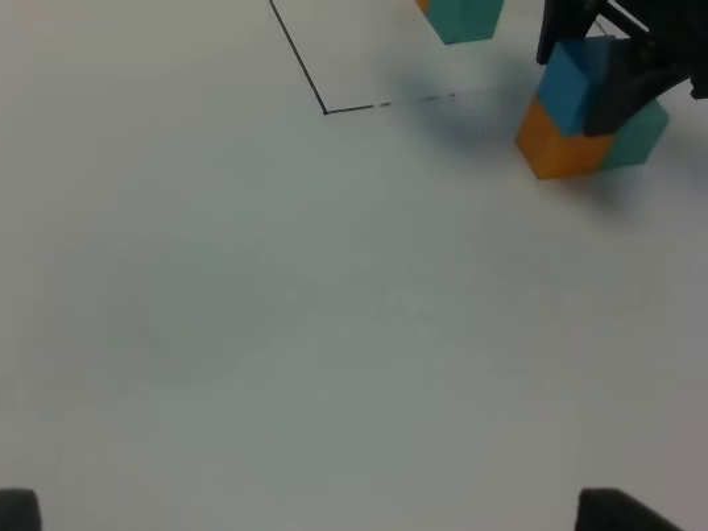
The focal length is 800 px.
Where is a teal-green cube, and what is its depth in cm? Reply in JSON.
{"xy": [636, 139], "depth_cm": 49.4}
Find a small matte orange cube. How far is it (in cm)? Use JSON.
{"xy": [554, 154], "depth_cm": 48.6}
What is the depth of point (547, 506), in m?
0.112
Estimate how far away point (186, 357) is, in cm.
39.1
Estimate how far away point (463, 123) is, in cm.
53.6
